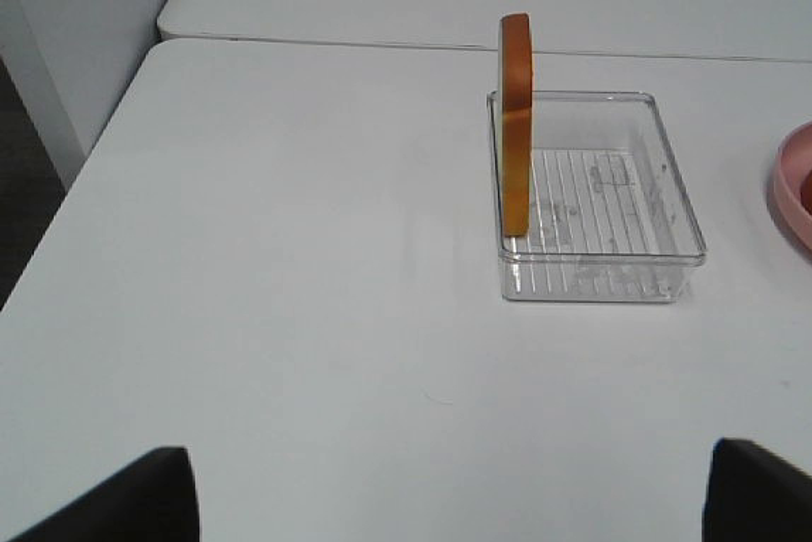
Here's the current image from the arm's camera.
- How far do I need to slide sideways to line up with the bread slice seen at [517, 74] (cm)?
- right 4.8 cm
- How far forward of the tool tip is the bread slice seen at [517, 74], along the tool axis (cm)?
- ~36.3 cm
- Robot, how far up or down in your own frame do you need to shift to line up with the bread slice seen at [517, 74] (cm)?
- up 5.4 cm
